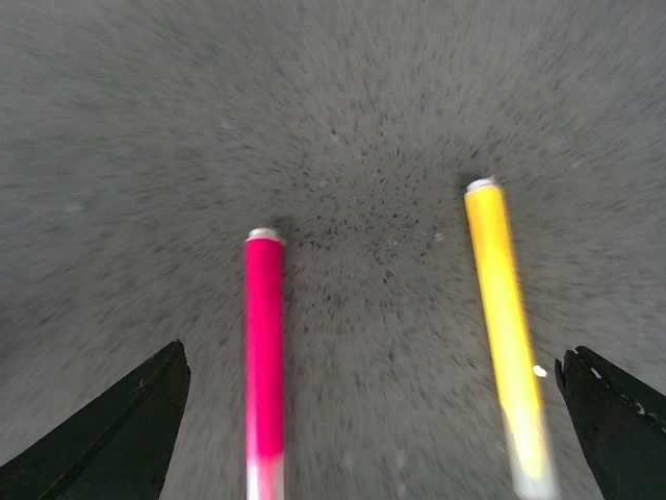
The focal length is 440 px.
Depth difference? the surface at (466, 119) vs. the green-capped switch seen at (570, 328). Green-capped switch not visible
